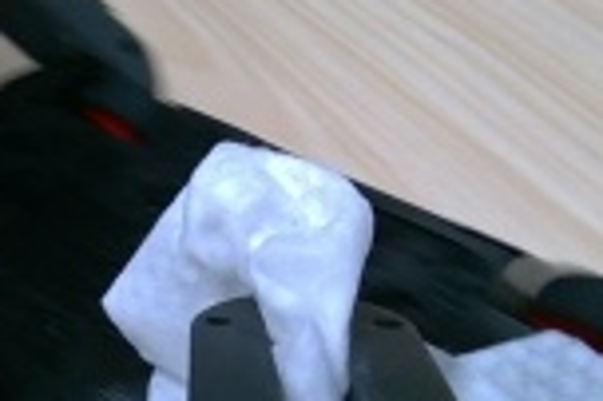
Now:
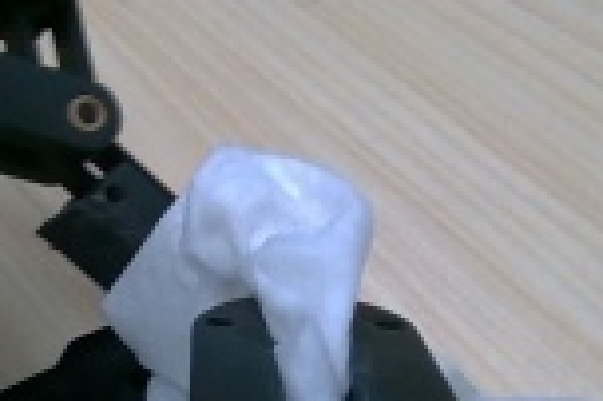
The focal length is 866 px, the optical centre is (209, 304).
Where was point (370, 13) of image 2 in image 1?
out of view
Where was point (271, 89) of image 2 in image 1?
out of view
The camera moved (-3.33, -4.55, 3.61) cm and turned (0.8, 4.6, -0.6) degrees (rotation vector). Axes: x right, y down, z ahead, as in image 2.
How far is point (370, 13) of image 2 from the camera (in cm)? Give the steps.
Same point in image 1: out of view, so can't triangulate
Depth by eye ≈ 24.2 cm
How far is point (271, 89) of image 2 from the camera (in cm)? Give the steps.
Same point in image 1: out of view, so can't triangulate
Depth by eye ≈ 22.2 cm
